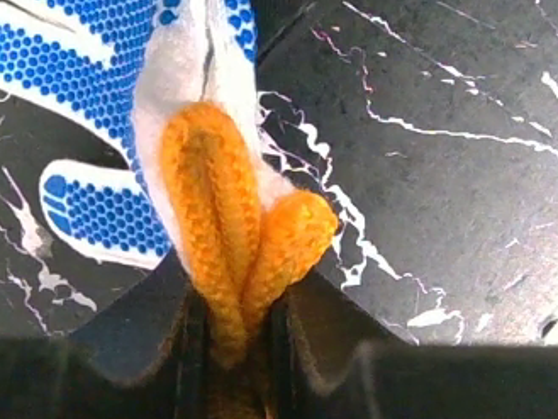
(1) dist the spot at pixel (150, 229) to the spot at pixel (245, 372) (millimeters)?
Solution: That's roughly 113 mm.
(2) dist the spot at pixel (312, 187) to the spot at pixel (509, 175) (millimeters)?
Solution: That's roughly 62 mm.
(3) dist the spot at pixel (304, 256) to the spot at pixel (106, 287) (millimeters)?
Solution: That's roughly 159 mm.
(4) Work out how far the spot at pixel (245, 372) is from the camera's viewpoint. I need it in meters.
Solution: Looks like 0.113 m.
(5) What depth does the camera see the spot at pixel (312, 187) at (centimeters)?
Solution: 22.5 cm.
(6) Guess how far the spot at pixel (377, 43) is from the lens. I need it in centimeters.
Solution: I'd estimate 21.3 cm.
